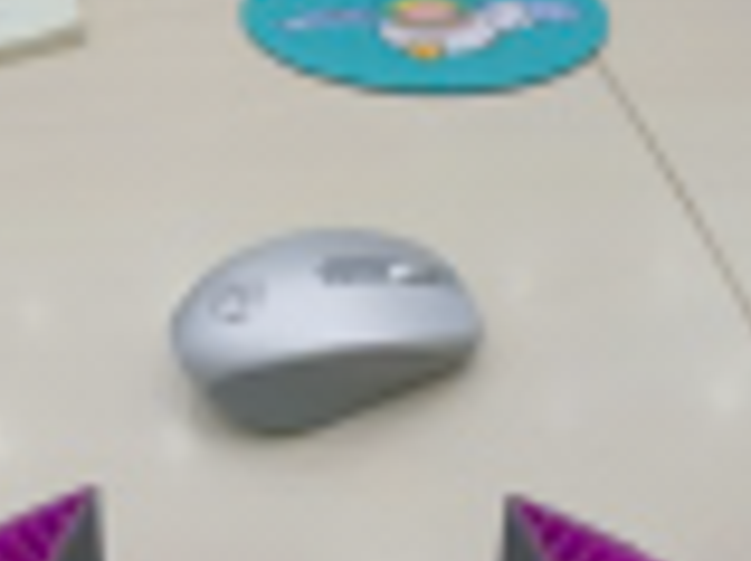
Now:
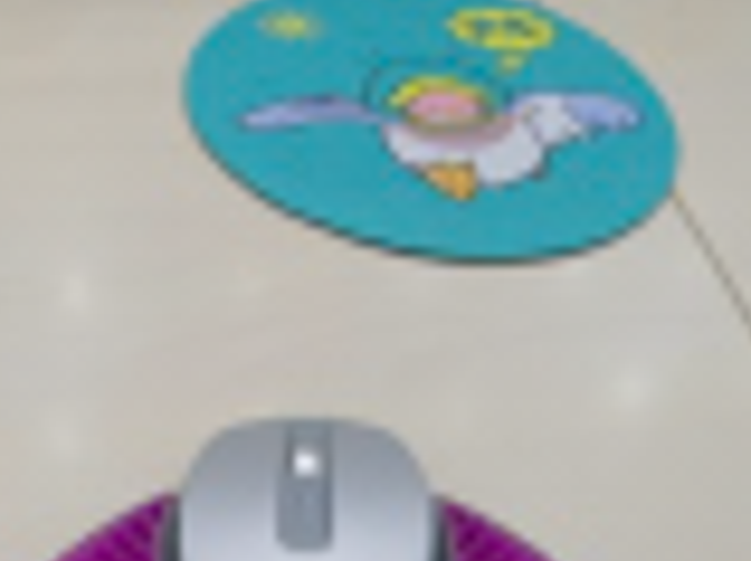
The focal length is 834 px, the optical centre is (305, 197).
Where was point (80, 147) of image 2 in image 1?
[168, 47]
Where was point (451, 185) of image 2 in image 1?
[423, 54]
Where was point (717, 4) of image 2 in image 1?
out of view
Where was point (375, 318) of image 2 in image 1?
[358, 125]
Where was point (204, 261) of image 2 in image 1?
[247, 101]
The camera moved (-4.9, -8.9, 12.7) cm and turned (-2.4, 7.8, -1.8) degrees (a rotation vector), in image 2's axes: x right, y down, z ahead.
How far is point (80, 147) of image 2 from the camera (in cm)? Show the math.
In image 1: (168, 47)
Lens distortion: small
Corrected for the turn = (168, 47) rotated by (2.4, -7.8, 1.8) degrees = (52, -1)
Disparity in y = -1 − 147 = -148 px
Pixels from centre = -1 − 197 = -198 px
Depth = (focal length × move down − pixels from centre × move ahead) / disparity = (834 × (-8.9) − (-198) × 12.7) / (-148) = (-7422.6 − (-2514.6)) / (-148) = -4908 / (-148) = 33.2 cm
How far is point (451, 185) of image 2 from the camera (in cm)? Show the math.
In image 1: (423, 54)
Lens distortion: small
Corrected for the turn = (423, 54) rotated by (2.4, -7.8, 1.8) degrees = (314, 21)
Disparity in y = 21 − 185 = -164 px
Pixels from centre = 21 − 197 = -176 px
Depth = (focal length × move down − pixels from centre × move ahead) / disparity = (834 × (-8.9) − (-176) × 12.7) / (-164) = (-7422.6 − (-2235.2)) / (-164) = -5187.4 / (-164) = 31.6 cm
